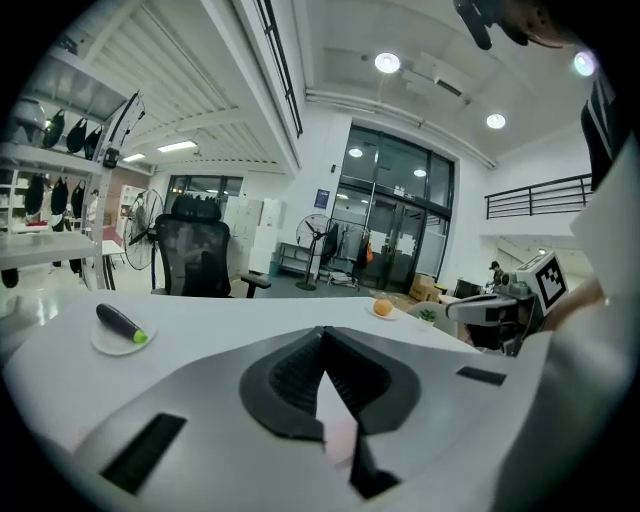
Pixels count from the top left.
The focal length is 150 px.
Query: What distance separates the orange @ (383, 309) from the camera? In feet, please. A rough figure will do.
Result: Approximately 2 ft
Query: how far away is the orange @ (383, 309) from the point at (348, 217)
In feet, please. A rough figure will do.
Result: Approximately 11 ft
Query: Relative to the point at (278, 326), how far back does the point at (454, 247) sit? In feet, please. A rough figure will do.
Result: Approximately 10 ft
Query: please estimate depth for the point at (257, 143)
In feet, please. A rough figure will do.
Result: Approximately 8 ft
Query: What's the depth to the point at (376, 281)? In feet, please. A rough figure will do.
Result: Approximately 12 ft
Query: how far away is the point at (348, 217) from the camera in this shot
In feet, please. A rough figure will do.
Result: Approximately 12 ft
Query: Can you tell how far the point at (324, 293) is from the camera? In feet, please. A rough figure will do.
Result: Approximately 9 ft
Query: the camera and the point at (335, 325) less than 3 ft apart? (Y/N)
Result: Y
